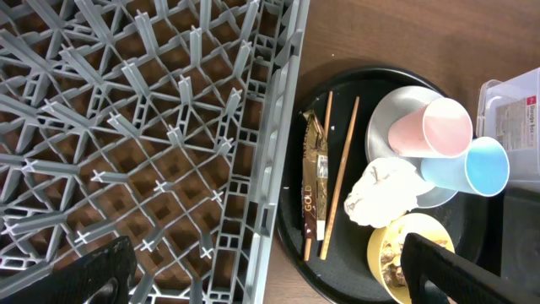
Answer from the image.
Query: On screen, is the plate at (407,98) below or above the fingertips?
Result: In the picture, the plate at (407,98) is above the fingertips.
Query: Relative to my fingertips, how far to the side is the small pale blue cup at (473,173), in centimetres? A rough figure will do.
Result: That's 27 cm to the right.
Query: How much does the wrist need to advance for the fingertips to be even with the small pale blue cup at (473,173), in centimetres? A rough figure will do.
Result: Estimated 25 cm.
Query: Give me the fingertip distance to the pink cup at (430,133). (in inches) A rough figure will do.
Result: The pink cup at (430,133) is 13 in away.
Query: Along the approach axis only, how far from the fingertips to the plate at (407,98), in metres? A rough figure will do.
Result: 0.34 m forward.
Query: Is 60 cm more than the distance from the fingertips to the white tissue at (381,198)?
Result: Yes.
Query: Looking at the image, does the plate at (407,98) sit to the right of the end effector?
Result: Yes.
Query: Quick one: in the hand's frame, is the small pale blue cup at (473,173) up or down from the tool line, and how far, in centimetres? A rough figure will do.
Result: You'd move 11 cm down.
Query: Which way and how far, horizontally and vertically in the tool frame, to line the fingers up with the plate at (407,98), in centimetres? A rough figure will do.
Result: The in-plane displacement from the gripper axis to the plate at (407,98) amounts to 21 cm to the right and 4 cm down.
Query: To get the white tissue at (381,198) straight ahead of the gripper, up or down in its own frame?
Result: You'd move down.
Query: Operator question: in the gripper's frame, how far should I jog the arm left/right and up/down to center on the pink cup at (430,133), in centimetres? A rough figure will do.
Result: Move the gripper 20 cm to the right and 6 cm down.
